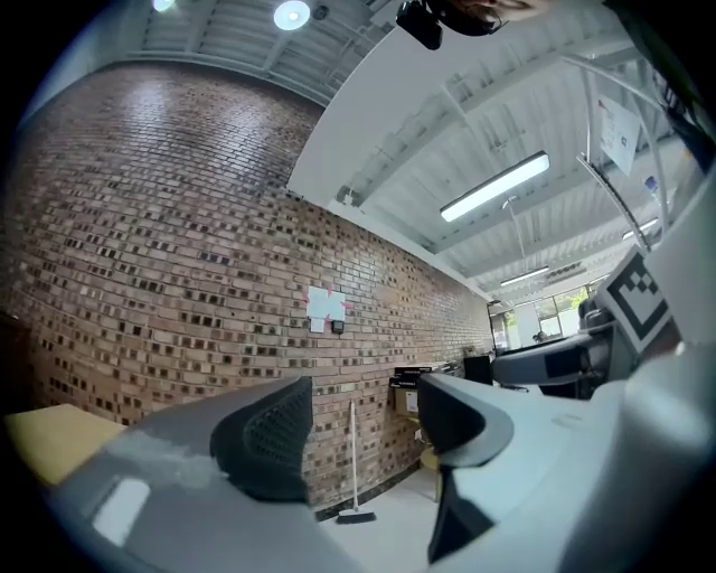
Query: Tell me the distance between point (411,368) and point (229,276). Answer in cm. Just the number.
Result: 141
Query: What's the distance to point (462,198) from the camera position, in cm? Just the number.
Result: 133
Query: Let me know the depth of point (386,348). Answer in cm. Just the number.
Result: 139
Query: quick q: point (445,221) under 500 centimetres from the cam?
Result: yes
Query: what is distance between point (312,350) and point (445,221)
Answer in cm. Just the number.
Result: 232
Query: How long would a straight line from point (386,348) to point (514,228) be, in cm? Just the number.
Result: 282
